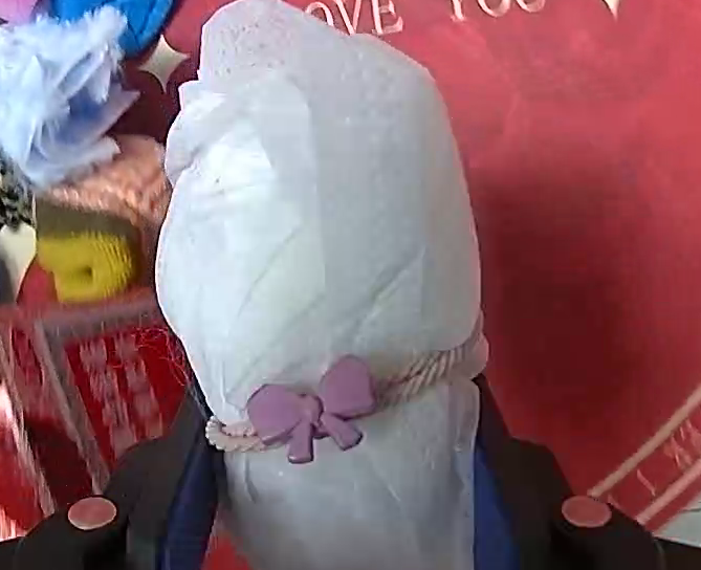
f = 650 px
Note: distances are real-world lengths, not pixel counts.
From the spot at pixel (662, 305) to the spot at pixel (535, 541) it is 0.17 m.
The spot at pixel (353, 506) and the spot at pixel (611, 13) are 0.20 m apart.
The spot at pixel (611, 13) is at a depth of 0.21 m.
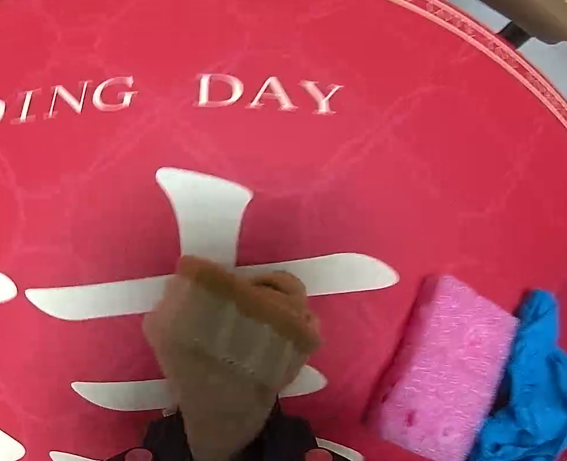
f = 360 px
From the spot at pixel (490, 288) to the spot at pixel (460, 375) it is 0.05 m.
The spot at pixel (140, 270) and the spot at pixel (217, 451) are 0.07 m apart.
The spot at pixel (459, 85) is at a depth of 0.18 m.
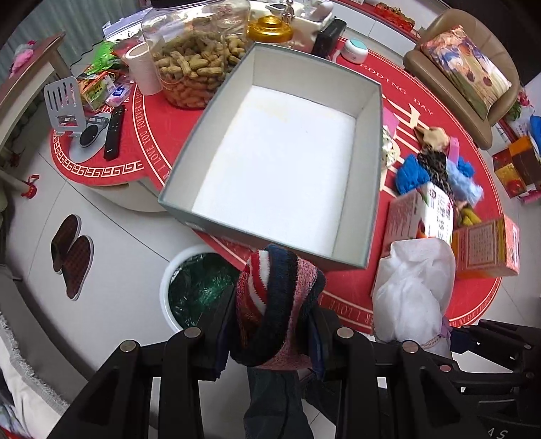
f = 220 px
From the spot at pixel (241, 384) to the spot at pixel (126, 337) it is 0.45 m.
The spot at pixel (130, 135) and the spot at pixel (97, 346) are 0.78 m apart.
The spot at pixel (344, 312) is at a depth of 0.26 m.
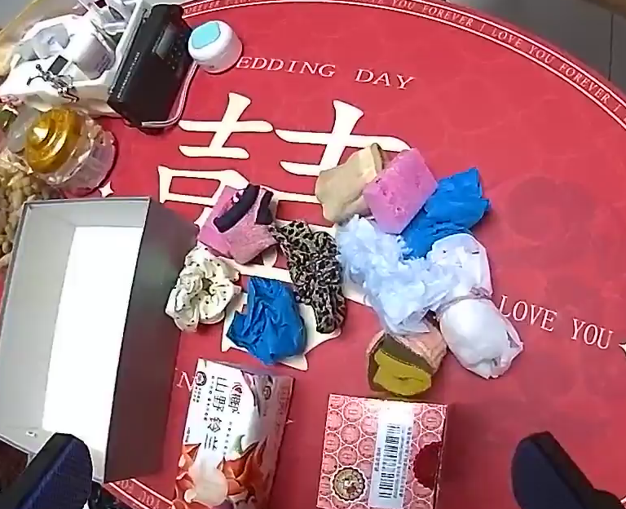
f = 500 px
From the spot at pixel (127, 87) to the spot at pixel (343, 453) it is 0.46 m.
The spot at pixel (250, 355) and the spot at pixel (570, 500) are 0.43 m apart.
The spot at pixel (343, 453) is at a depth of 0.30 m.
